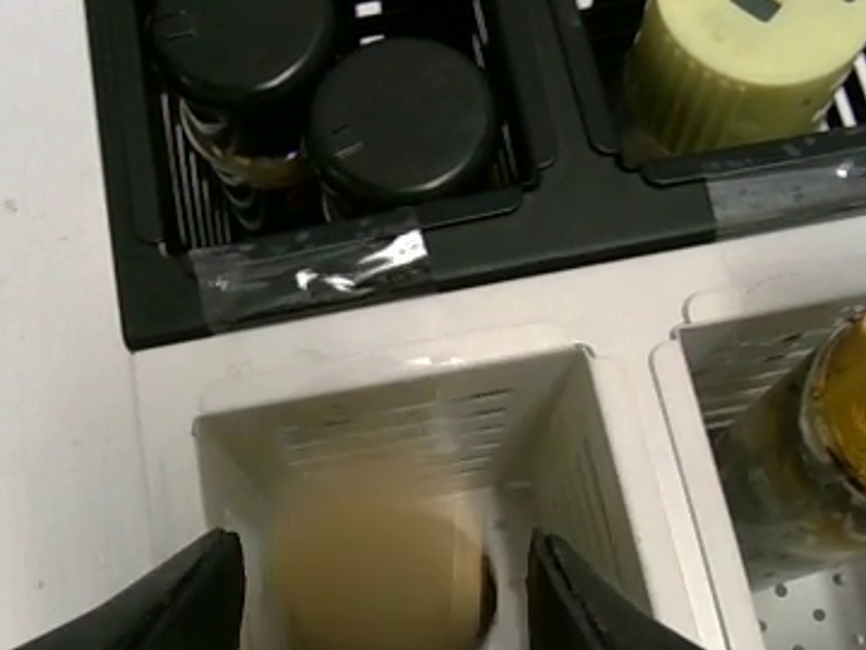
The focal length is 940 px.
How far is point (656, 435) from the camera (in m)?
0.171
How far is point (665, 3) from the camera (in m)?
0.190
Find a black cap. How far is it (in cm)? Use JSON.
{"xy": [404, 113], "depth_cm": 18.9}
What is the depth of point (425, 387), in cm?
18.1
